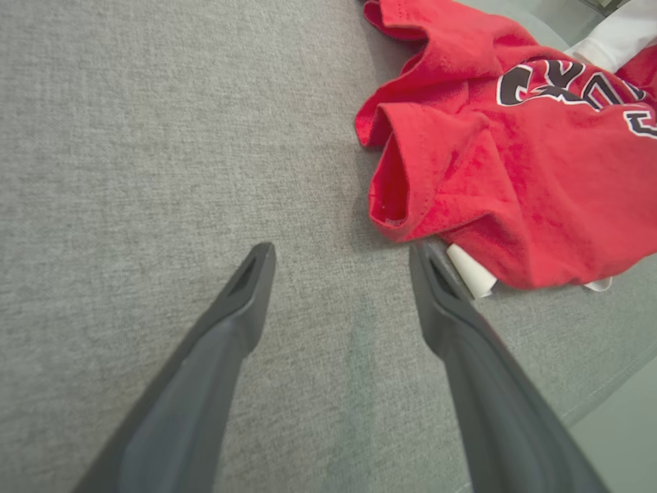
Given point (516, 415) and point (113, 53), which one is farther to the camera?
point (113, 53)

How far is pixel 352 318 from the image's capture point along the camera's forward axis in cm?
12.5

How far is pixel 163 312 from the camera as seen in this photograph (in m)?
0.096

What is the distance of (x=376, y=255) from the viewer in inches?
5.39

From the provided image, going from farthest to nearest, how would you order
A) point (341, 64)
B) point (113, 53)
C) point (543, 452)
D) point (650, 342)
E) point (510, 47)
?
point (650, 342) → point (510, 47) → point (341, 64) → point (113, 53) → point (543, 452)

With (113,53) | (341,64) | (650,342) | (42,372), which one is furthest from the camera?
(650,342)

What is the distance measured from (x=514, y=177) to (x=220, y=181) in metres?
0.148

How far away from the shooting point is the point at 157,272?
98 millimetres

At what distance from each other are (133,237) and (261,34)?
0.113 m

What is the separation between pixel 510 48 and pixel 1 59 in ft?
0.837

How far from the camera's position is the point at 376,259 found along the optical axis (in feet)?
0.448

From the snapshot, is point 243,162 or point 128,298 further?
point 243,162

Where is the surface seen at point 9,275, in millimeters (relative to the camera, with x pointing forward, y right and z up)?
(82, -81, -7)

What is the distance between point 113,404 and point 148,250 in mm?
42

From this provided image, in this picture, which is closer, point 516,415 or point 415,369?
point 516,415

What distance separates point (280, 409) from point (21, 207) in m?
0.093

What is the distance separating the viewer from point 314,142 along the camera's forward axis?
14.0 cm

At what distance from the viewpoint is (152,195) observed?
0.340 feet

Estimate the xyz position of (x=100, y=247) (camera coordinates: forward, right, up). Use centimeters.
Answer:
(9.3, -6.4, 0.0)

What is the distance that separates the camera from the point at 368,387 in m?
0.123

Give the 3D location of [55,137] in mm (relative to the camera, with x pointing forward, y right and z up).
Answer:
(96, -81, 32)

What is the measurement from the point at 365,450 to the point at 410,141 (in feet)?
0.362

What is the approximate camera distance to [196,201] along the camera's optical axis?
109 mm
